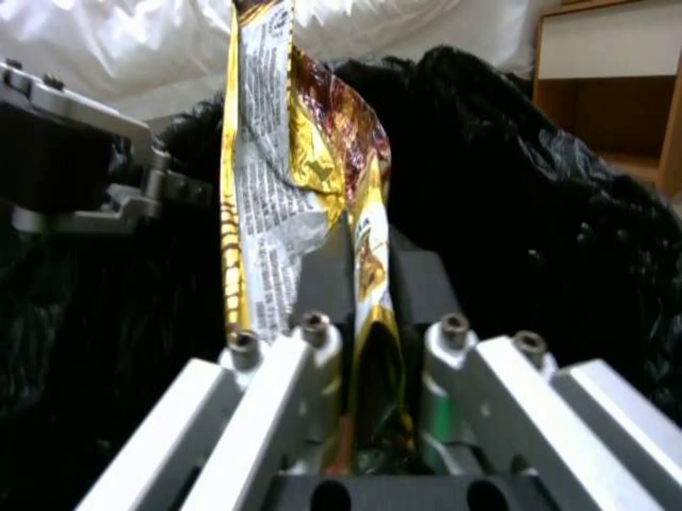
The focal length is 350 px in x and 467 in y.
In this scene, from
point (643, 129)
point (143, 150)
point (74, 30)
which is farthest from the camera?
point (643, 129)

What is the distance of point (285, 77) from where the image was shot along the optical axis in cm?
14.4

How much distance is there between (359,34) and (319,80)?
69.1cm

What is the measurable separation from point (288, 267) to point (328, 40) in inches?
27.15

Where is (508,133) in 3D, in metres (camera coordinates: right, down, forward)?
(0.073, -0.041, 0.151)

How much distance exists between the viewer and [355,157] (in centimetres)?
13.5

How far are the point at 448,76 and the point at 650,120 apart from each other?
1358 mm

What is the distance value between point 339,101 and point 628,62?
1.182 metres

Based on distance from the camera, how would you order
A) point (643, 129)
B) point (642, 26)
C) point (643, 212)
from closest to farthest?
point (643, 212)
point (642, 26)
point (643, 129)

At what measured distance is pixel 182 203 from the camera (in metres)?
0.172

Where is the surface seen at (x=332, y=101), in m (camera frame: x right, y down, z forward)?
(-0.004, -0.048, 0.143)

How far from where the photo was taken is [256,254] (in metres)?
0.129

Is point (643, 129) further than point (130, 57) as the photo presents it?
Yes

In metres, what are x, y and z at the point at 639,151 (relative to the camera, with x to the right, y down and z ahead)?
(0.982, -0.266, 1.131)

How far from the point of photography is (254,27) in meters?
0.155

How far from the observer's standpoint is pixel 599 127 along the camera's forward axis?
1.239 m

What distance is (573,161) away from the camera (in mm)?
138

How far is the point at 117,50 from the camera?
0.570m

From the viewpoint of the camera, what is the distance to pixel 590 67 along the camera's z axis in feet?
3.343

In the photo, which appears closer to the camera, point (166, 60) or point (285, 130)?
point (285, 130)

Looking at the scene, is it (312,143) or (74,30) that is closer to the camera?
(312,143)

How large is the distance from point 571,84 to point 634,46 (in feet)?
0.931

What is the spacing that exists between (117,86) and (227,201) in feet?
1.943
